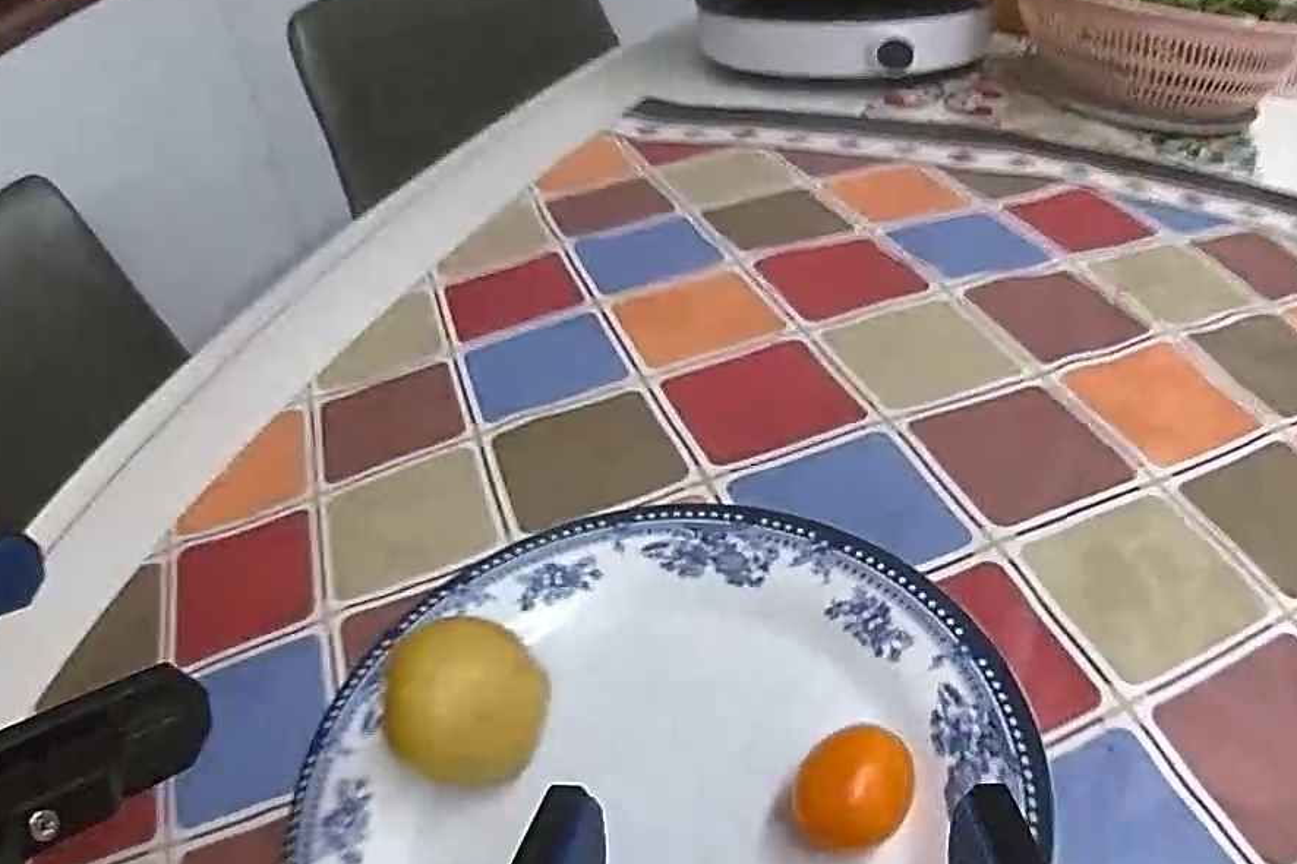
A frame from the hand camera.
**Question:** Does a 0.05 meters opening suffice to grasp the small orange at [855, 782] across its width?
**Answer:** yes

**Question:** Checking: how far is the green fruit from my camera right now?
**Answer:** 0.230 meters

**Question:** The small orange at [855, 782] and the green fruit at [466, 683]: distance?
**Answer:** 0.106 meters

